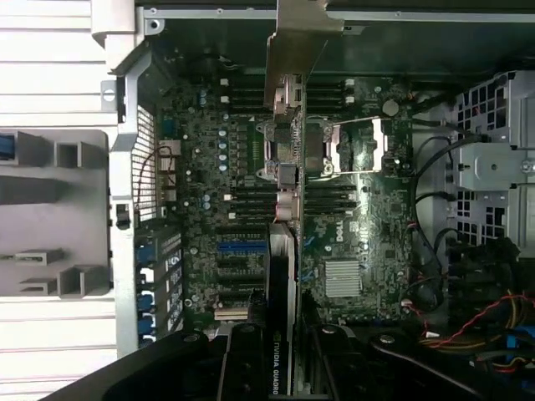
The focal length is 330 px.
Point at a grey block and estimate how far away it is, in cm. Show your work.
Position in the image: (17, 190)
Opposite edges: (31, 178), (31, 204)
Span in pixels = 204 − 178 = 26 px
Physical span ≈ 2.9 cm
Depth = focal length × physical span ÷ span in pixels = 330 × 2.9 ÷ 26 = 36.8 cm
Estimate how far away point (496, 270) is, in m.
0.336
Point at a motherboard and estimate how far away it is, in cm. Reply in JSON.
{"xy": [220, 195], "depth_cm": 40.0}
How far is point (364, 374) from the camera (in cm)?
7.9
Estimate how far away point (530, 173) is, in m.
0.330
